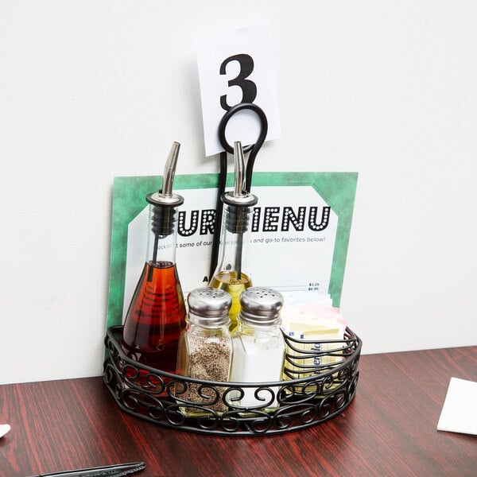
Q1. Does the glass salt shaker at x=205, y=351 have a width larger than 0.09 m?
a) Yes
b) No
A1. b

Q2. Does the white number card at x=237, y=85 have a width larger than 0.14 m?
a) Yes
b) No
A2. b

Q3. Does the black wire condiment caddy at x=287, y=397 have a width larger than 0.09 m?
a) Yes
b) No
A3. a

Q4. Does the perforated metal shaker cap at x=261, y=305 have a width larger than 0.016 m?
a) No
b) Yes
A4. b

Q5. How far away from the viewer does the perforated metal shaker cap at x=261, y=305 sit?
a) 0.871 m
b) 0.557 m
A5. a

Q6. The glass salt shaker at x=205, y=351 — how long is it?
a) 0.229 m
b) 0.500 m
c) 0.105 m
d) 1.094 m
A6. c

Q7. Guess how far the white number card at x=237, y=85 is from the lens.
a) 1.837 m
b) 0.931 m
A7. b

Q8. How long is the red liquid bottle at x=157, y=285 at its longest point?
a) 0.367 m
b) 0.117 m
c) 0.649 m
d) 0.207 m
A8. d

